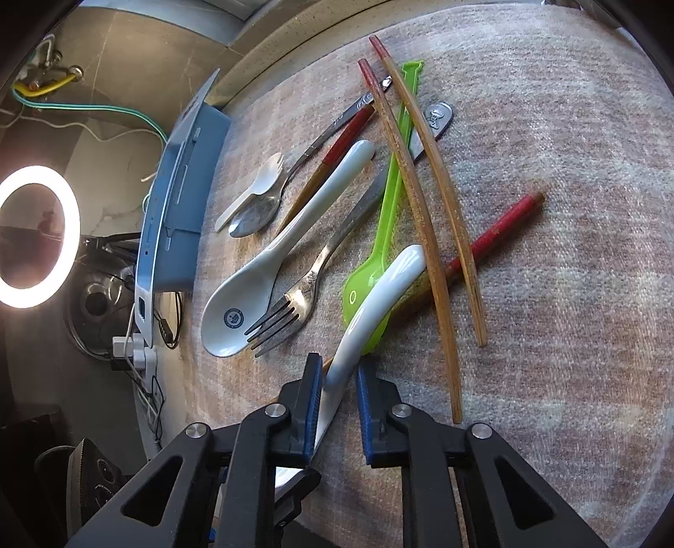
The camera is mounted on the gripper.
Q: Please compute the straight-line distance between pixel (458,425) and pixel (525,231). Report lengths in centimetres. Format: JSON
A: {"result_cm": 8.1}
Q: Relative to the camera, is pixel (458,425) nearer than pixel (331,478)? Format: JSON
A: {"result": true}
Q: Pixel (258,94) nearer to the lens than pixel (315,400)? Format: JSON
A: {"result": false}
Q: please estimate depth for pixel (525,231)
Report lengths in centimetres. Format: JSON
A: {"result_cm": 7.8}
